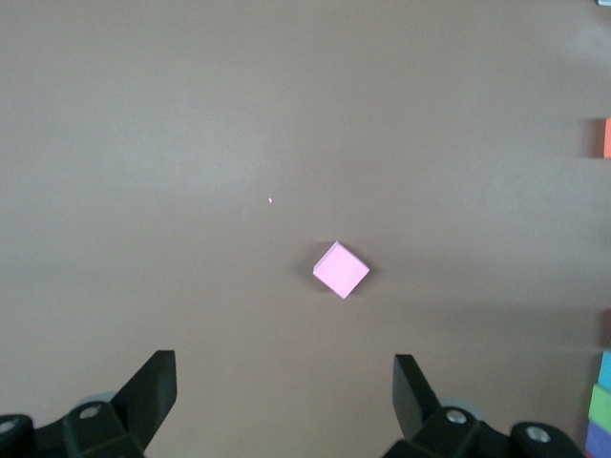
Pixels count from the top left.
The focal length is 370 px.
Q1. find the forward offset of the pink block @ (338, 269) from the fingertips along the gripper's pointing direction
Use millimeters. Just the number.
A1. 396

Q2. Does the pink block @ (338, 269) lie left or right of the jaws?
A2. right

